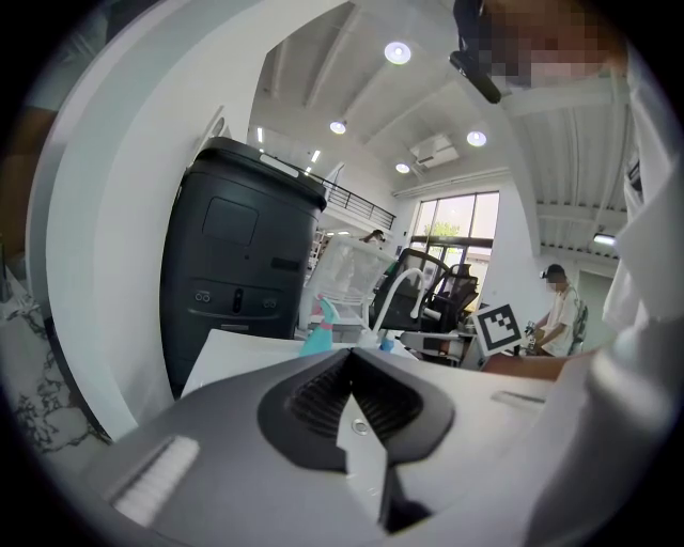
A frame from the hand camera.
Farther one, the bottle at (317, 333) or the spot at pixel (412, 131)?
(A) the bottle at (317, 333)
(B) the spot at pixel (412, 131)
B
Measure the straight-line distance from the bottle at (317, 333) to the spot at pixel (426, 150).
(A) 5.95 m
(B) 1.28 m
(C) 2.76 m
A
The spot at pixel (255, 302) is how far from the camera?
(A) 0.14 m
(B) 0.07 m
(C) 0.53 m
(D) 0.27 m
C
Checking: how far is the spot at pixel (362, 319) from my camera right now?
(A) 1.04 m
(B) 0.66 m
A
